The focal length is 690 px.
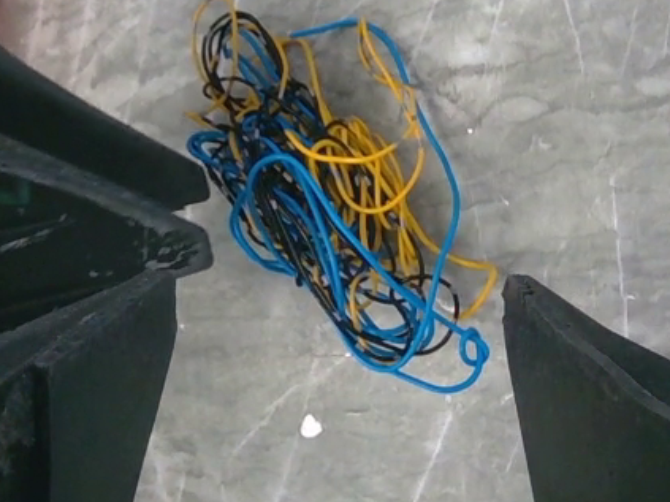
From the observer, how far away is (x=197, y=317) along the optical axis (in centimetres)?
28.8

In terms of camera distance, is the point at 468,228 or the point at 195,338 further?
the point at 195,338

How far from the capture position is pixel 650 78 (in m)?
0.192

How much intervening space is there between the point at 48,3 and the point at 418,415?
0.770 feet

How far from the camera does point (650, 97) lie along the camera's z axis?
0.193m

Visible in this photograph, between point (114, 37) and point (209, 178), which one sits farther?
point (114, 37)

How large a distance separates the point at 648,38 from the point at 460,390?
0.128m

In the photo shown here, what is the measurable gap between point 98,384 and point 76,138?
11.6 cm

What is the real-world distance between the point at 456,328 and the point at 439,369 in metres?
0.021

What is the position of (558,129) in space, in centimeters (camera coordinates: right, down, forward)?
(6.9, -3.8, 20.7)

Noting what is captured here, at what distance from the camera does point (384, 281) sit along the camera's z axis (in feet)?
0.746

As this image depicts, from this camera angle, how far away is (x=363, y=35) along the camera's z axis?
0.231m

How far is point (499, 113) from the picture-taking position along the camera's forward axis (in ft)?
0.703

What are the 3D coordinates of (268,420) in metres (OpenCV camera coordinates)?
(-0.026, 0.067, 0.280)

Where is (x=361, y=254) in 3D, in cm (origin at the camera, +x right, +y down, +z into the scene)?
(0.9, 0.1, 22.3)

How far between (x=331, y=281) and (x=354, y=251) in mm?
13

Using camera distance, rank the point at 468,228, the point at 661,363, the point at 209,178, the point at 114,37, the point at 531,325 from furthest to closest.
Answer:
the point at 114,37 → the point at 209,178 → the point at 468,228 → the point at 531,325 → the point at 661,363

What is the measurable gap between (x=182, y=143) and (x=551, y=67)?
0.147 m

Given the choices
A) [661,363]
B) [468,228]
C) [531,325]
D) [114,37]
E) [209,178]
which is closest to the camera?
[661,363]

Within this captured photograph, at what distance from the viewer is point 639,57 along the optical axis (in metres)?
0.192

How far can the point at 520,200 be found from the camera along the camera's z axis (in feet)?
0.710

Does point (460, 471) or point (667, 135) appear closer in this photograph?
point (667, 135)

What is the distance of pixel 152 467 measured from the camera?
1.034ft
